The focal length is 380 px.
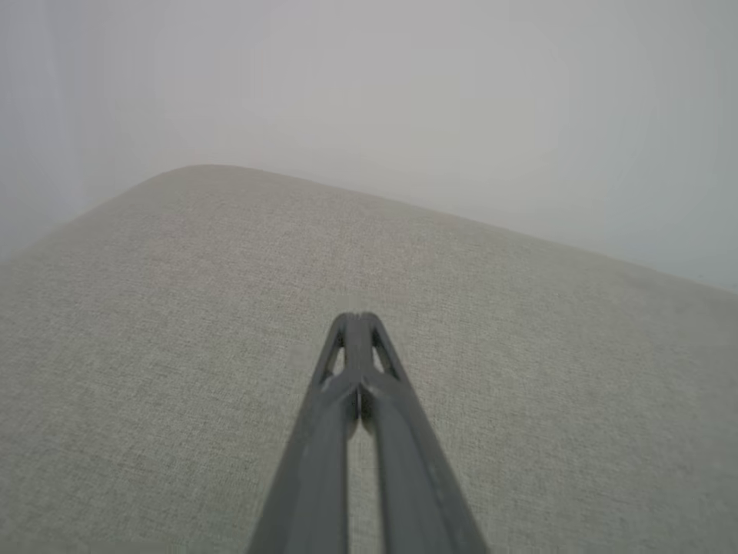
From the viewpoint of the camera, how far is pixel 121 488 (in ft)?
0.543

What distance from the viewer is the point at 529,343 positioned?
0.914 ft

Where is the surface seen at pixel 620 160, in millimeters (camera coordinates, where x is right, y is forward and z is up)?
(290, 431, 135)

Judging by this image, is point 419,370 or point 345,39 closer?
point 419,370

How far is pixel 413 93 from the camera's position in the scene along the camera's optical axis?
0.428 meters

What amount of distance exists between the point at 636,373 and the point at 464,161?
0.293 meters

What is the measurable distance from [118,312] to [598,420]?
0.311m

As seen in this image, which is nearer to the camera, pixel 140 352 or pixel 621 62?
pixel 140 352

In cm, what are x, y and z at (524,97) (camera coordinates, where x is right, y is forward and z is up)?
(17.1, 40.9, 19.8)

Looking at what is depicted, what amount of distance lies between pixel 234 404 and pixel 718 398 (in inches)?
13.08

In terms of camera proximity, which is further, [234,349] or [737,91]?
[737,91]

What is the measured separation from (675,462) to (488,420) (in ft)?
0.379

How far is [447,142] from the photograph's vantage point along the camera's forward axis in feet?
1.482

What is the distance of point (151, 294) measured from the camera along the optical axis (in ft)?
0.837

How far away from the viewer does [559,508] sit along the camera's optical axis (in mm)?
193

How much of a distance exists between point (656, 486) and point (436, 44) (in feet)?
1.381

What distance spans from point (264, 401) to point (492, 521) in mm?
130

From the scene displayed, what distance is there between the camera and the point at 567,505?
0.639 feet

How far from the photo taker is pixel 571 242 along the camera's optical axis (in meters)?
0.492

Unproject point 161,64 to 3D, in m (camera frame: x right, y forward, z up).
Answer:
(-0.260, 0.447, 0.266)

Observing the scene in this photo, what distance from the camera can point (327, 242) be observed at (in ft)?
1.132
